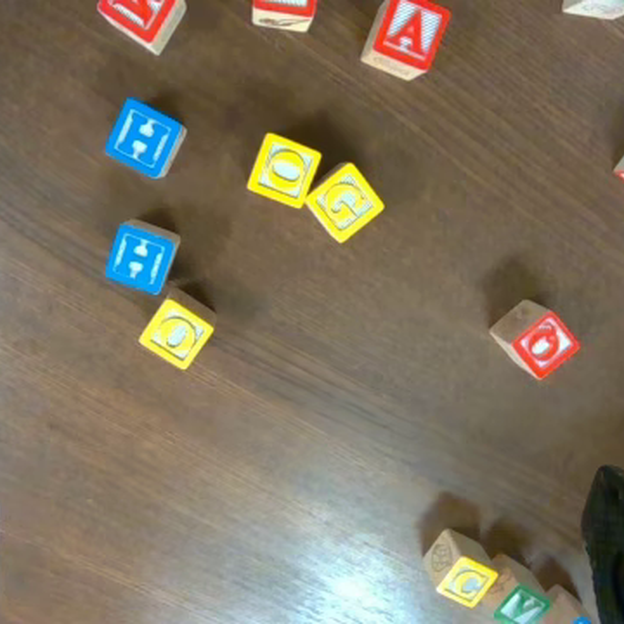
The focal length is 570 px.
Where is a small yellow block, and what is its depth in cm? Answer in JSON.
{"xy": [285, 167], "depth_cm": 28.7}
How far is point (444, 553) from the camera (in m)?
0.371
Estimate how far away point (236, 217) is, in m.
0.323
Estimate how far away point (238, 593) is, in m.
0.385
